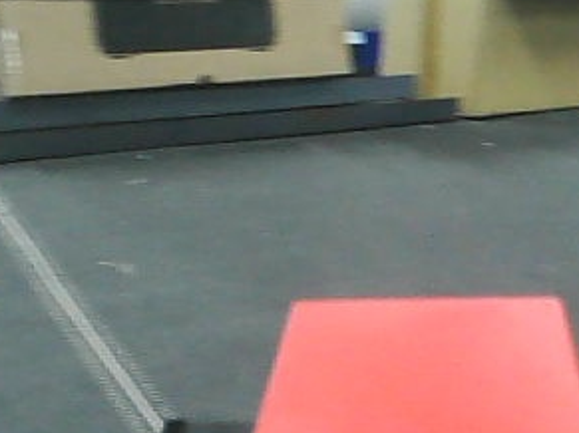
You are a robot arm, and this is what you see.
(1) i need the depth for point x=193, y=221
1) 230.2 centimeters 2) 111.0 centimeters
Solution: 2)
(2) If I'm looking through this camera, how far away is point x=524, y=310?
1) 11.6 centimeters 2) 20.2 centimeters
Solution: 1)
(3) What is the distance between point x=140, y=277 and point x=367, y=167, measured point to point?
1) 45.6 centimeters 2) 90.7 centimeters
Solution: 1)
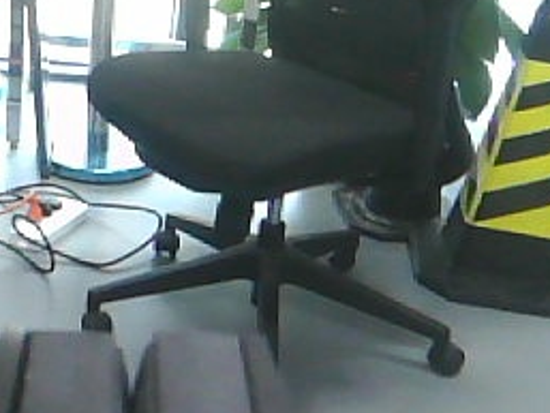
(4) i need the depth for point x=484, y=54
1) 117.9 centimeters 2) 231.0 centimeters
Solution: 2)
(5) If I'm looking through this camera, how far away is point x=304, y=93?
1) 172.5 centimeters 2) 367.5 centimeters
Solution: 1)
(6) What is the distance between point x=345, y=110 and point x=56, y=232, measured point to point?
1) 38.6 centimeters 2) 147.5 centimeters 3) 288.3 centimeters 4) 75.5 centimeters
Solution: 4)
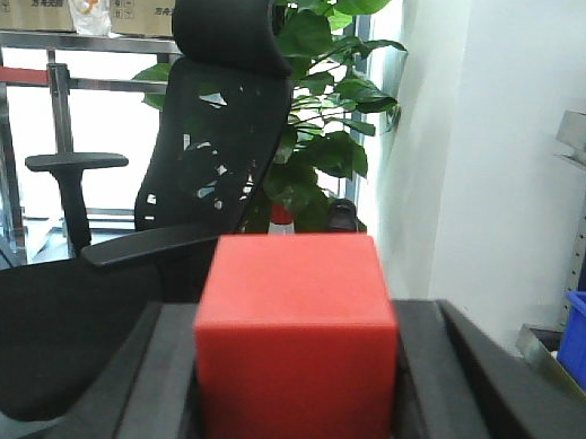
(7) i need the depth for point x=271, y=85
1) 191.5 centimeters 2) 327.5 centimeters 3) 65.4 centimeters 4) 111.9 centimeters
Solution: 4)
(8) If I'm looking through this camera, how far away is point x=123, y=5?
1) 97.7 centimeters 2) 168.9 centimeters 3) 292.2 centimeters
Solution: 2)
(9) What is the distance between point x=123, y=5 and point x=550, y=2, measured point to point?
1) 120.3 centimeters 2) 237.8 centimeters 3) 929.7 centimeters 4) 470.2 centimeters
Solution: 1)
